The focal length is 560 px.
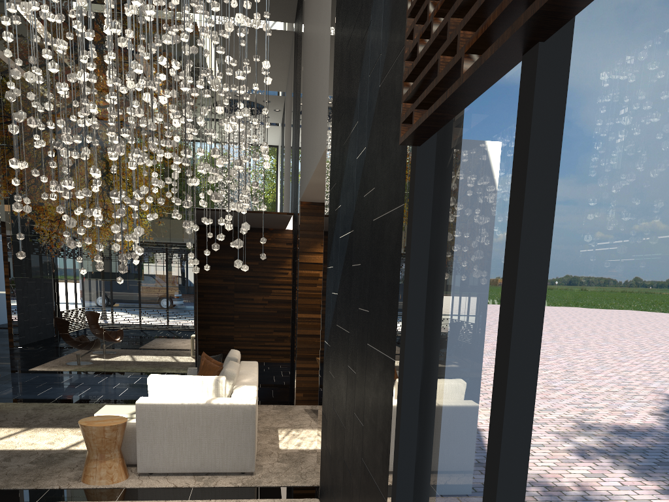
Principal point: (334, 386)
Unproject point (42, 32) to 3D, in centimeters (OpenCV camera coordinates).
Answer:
(-372, -451, 718)

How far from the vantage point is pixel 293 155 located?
8.70 metres

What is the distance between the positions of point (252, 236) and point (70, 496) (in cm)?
821

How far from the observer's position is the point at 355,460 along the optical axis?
2.90 metres

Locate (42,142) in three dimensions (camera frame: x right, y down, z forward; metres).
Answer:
(-1.44, -1.20, 2.78)

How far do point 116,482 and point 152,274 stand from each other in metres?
4.83

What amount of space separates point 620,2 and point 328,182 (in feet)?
12.0

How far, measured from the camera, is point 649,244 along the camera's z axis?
720 mm

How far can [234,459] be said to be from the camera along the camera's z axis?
5036 millimetres

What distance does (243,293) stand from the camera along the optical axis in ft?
38.9

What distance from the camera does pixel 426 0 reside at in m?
1.35

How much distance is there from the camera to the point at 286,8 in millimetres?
8313

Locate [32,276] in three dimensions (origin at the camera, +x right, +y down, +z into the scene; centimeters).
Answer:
(-412, -150, 770)

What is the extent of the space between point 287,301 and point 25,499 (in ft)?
26.8

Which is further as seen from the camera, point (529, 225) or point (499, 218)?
point (499, 218)

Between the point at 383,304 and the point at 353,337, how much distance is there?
0.76 m

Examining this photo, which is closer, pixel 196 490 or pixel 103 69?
pixel 196 490

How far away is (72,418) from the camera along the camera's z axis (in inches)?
270

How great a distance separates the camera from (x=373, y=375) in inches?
97.7

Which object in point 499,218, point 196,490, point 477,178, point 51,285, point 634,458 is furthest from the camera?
point 51,285

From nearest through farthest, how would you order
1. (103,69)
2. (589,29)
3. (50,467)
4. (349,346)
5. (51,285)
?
(589,29)
(349,346)
(50,467)
(103,69)
(51,285)

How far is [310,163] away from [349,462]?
12.8 ft

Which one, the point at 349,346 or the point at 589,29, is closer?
the point at 589,29
